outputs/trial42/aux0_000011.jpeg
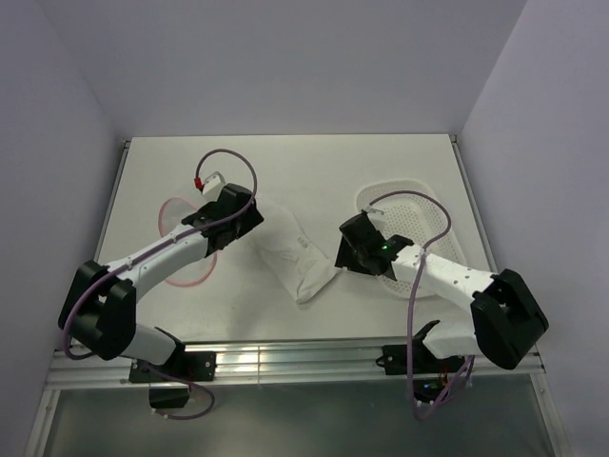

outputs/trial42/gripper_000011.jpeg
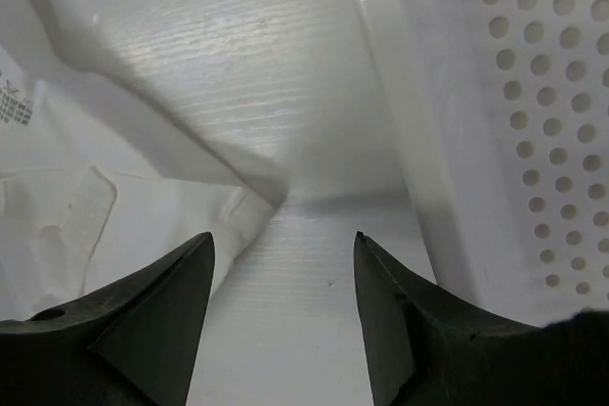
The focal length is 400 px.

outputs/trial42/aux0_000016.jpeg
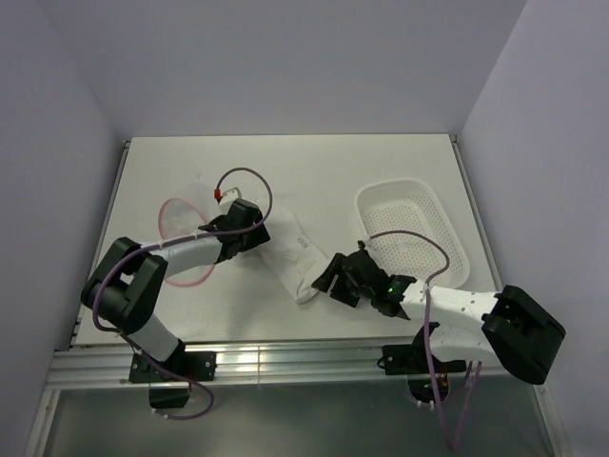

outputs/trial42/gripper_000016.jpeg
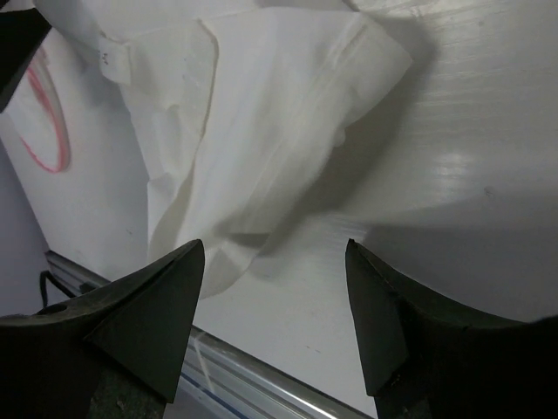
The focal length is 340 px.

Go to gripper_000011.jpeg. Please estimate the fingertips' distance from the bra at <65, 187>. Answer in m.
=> 0.117
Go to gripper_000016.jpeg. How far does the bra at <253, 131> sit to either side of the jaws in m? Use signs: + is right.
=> -0.007
